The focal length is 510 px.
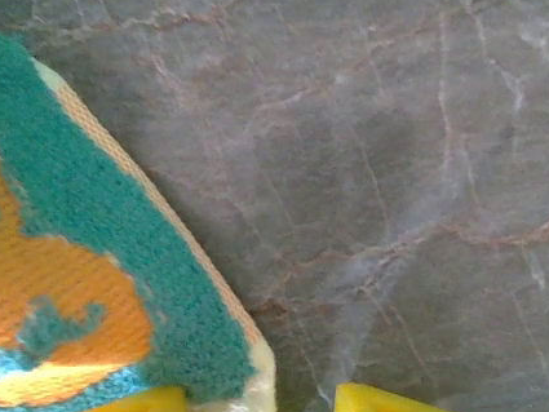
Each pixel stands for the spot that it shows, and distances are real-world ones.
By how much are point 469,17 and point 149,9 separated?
0.056m

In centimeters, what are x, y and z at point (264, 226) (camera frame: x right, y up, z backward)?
(-0.2, -0.4, -9.3)

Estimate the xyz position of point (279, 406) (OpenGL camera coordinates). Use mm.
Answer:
(1, -38, -95)

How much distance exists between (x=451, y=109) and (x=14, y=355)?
0.274 ft

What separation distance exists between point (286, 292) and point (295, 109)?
0.110 ft

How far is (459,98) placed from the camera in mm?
88

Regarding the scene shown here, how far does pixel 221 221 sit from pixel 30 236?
3.3 cm

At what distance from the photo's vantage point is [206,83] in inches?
3.62

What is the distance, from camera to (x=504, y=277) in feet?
0.293

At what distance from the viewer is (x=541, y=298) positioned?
0.089 m

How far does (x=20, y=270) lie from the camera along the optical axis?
0.262 ft

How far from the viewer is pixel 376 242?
91 millimetres

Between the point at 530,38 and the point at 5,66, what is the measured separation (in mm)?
89

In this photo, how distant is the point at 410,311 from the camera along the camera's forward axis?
9.1 cm

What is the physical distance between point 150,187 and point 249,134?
21 mm

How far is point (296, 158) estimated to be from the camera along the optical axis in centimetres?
9.1

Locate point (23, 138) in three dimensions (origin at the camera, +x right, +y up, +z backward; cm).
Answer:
(-4.2, 1.1, -8.4)

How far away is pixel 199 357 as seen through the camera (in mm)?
89
